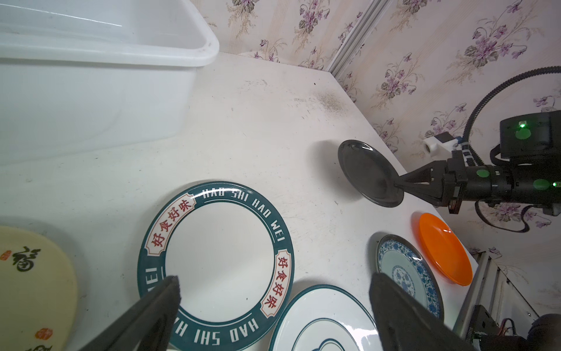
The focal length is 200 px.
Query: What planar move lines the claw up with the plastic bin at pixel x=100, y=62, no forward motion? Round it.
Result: 14 cm to the left / 9 cm up
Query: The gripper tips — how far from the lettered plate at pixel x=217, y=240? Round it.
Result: About 17 cm
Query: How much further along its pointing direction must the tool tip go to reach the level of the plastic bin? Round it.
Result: About 12 cm
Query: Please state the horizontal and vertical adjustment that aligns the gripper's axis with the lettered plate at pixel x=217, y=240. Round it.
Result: 8 cm to the left / 9 cm down
